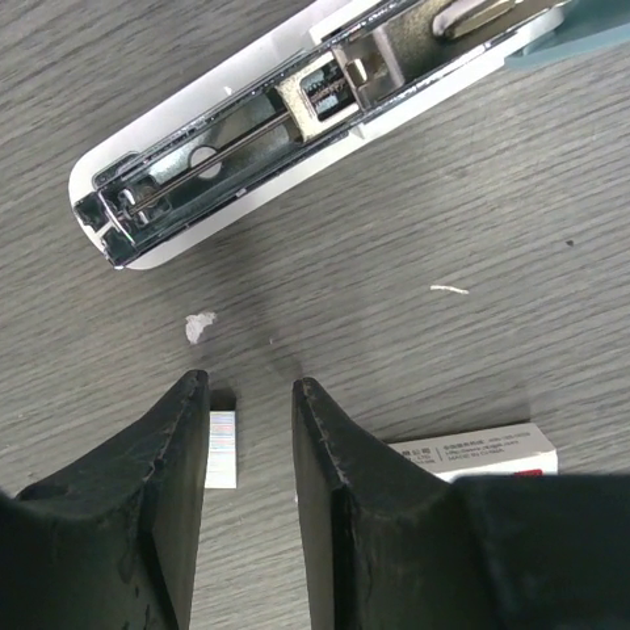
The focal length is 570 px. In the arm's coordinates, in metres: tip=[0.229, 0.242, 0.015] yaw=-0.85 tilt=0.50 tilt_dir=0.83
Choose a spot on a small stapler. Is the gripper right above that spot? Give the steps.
Small stapler: pixel (362, 62)
Where the gripper would land: (251, 379)
Error right in the image ≈ 0.022 m
Error up in the image ≈ 0.078 m
Image right, in the arm's axes = (cos(yaw), sin(yaw)) = (cos(-0.85), sin(-0.85)) = (0.660, -0.751)
Image up, in the arm's axes = (-sin(yaw), cos(yaw)) = (0.751, 0.660)
Move = error right · image right + error up · image up = 0.022 · (0.660, -0.751) + 0.078 · (0.751, 0.660) = (0.073, 0.035) m
New position = tip + move = (0.229, 0.242) + (0.073, 0.035) = (0.302, 0.277) m
Length of the move = √(0.073² + 0.035²) = 0.081 m
Lined up (within 0.02 m)? 0.081 ≥ 0.02, so no
